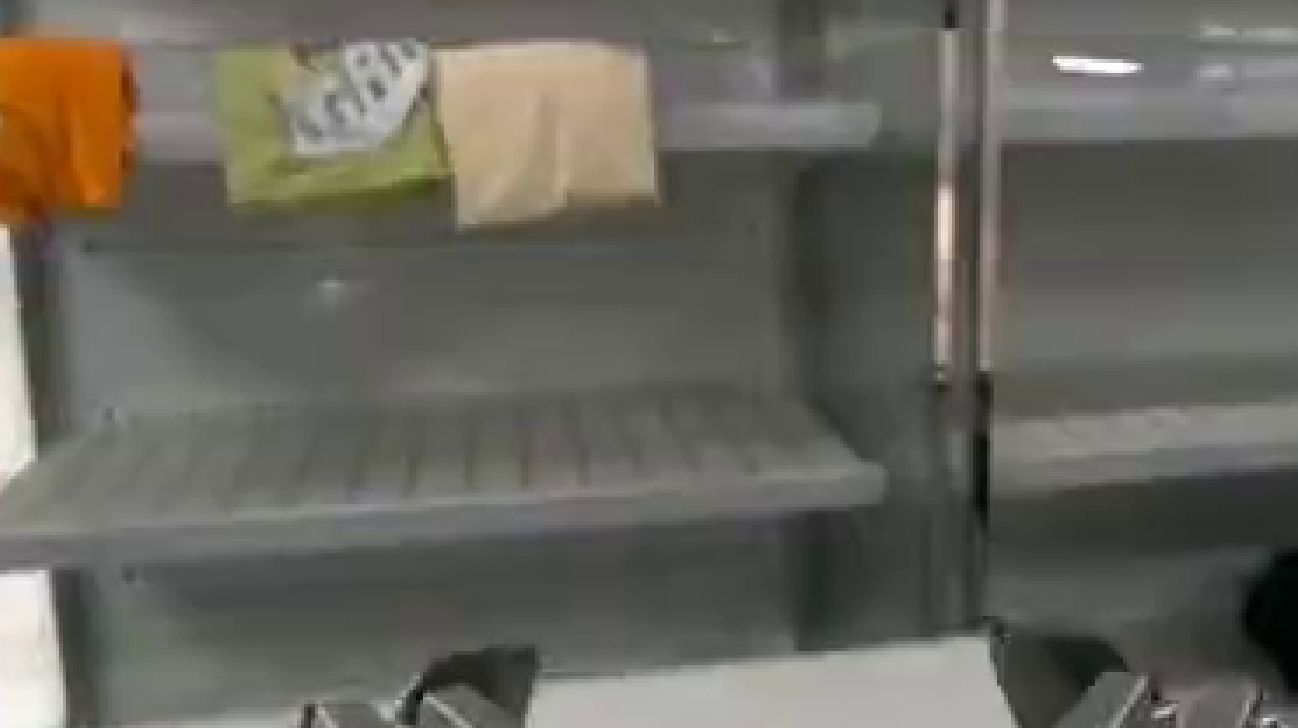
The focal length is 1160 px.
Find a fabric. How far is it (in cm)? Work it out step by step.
Position in the image: (12, 106)
Edges: (12, 40), (12, 222)
Apparent size = 222 - 40 = 182 px
Actual size ~ 15.3 cm
Distance from the camera = focal length * actual size / apparent size = 1160 * 15.3 / 182 = 97.5 cm
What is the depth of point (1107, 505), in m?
1.665
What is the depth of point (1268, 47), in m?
1.641
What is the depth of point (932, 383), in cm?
110.6
